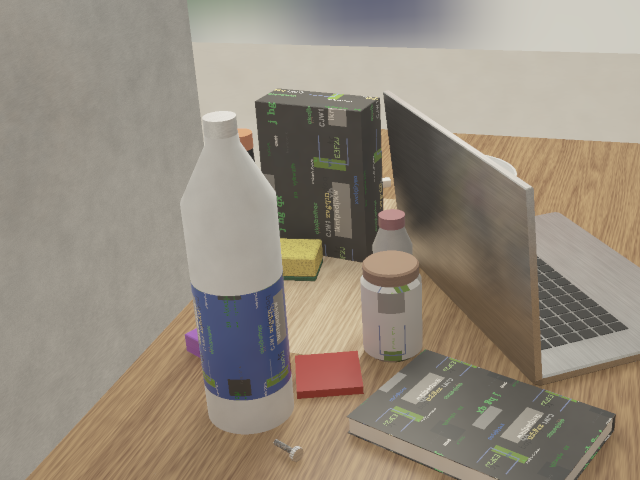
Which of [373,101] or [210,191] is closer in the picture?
[210,191]

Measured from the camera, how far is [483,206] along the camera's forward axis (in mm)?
953

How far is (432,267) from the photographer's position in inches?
45.49

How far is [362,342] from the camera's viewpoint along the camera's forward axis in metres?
1.051

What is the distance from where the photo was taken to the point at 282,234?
126.9 cm

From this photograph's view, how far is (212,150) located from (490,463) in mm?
369

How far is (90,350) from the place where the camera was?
1540 mm

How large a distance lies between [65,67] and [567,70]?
409.3 cm

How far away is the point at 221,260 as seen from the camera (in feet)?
2.722

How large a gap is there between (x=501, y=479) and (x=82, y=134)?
92.4 cm

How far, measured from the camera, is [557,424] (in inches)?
34.05

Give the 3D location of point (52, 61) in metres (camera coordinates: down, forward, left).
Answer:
(-0.263, 1.371, 0.394)

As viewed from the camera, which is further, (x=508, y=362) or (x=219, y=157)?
(x=508, y=362)

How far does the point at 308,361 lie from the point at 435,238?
23.0 cm

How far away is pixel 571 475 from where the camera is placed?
0.816m

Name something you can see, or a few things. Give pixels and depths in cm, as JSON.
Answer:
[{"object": "jar", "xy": [391, 306], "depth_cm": 97.3}, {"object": "laptop", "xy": [497, 256], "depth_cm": 95.4}]

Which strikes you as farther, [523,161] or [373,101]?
[523,161]

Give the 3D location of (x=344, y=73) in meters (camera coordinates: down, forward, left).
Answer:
(-0.942, 5.263, -0.139)
